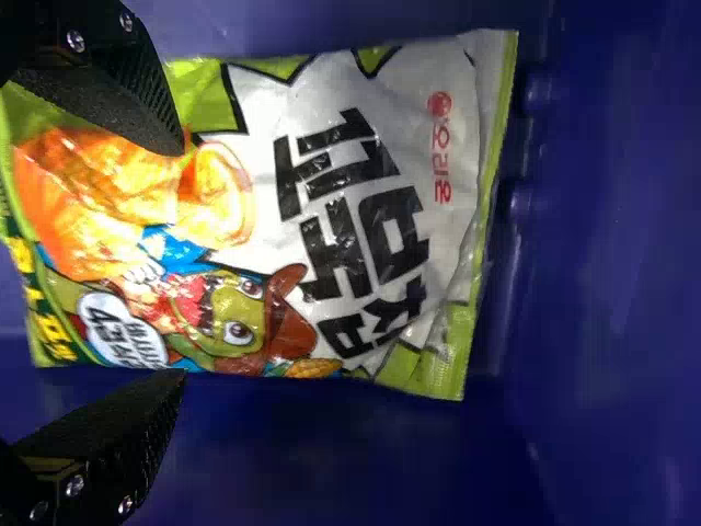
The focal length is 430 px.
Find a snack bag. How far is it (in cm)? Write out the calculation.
Pixel: (308, 246)
Edge pixels: (233, 372), (258, 59)
Apparent size = √((258 − 233)² + (372 − 59)²) = 314 px
Actual size ≈ 14.1 cm
Depth = focal length × actual size / apparent size = 430 × 14.1 / 314 = 19.3 cm
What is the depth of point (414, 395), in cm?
21.7
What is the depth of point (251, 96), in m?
0.174
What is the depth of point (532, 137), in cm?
19.5
